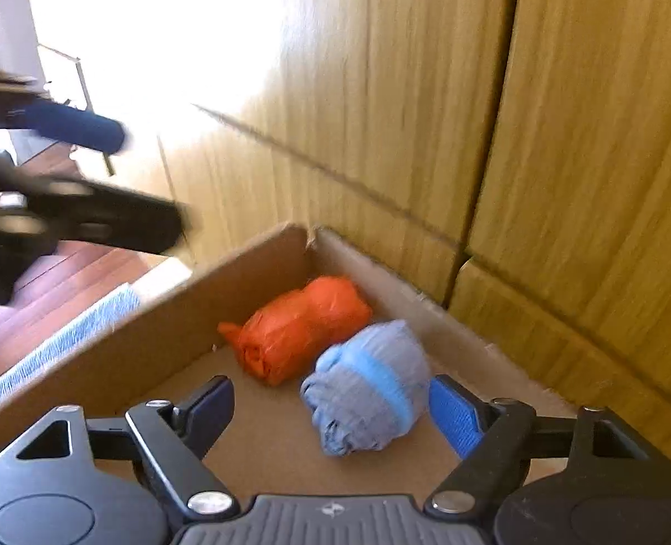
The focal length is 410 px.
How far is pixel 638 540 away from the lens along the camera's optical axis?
0.129ft

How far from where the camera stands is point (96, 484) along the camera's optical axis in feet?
0.184

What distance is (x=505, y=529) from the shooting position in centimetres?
4.9

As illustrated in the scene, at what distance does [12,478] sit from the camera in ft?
0.165

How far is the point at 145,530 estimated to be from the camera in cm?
4.8

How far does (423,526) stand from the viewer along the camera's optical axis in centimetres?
5.2

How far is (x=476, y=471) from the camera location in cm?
6.4

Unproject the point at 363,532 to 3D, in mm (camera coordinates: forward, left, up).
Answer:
(52, -4, -38)

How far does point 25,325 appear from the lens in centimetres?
94.0

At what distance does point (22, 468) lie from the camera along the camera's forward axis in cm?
5.4
